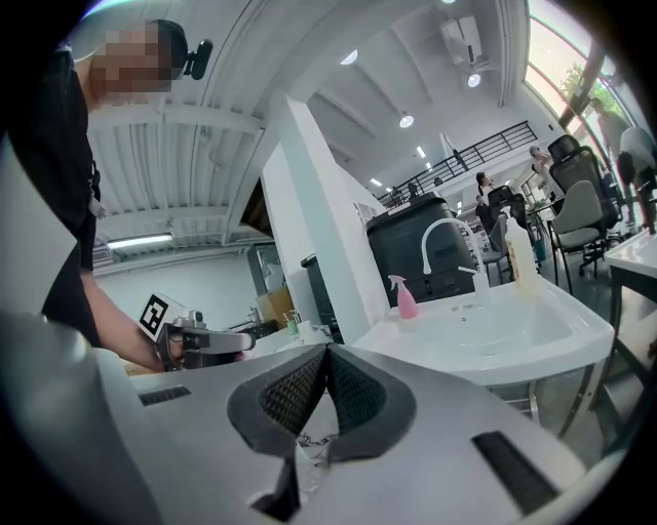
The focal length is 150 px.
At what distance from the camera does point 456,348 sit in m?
0.380

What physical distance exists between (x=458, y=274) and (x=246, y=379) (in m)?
0.950

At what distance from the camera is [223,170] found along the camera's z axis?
1.683 metres

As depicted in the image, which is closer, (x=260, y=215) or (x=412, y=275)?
(x=412, y=275)

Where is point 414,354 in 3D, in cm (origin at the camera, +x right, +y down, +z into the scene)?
(28.4, 29.9, 43.5)

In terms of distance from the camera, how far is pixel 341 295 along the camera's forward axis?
2.557ft

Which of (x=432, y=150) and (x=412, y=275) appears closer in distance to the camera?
(x=412, y=275)

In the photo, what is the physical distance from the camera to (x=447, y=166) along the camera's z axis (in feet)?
12.670

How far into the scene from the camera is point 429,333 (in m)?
0.508

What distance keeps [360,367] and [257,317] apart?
2.106 m

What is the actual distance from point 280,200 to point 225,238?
203.9 centimetres

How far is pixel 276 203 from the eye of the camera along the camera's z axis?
168.9 cm

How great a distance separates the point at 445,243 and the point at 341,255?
22.12 inches

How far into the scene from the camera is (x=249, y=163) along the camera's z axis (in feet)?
5.074

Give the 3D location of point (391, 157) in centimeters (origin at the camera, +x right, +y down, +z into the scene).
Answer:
(227.0, -388.3, 473.4)

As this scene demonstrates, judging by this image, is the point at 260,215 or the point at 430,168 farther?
the point at 430,168

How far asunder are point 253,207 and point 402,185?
16.755ft

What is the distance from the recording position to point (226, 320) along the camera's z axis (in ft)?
9.631

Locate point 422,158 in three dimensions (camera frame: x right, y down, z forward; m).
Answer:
(3.329, -3.784, 4.391)

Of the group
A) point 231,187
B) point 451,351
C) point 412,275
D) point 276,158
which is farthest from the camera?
point 231,187

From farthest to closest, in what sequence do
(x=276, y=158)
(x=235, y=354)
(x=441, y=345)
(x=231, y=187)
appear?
(x=231, y=187) → (x=276, y=158) → (x=441, y=345) → (x=235, y=354)

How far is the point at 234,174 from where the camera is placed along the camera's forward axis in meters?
1.814

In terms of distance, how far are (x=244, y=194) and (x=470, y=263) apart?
262.6cm
